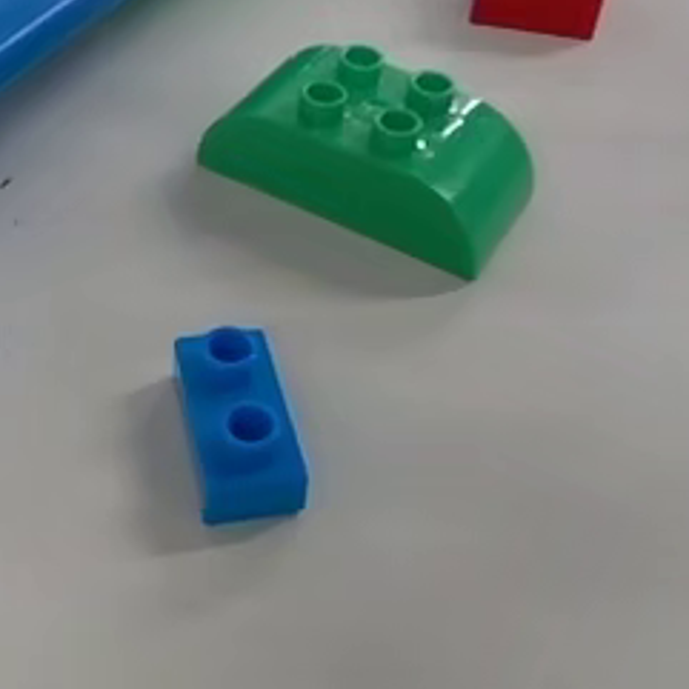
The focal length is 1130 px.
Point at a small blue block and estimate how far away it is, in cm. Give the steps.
Location: (244, 435)
Edge pixels: (225, 331), (260, 519)
Size in pixels = √((260 − 225)² + (519 − 331)²) = 191 px
Actual size ≈ 3.3 cm
Distance = focal length × actual size ÷ size in pixels = 1130 × 3.3 ÷ 191 = 19.5 cm
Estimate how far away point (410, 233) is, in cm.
22.9
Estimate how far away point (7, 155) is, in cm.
25.0
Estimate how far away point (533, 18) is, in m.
0.30
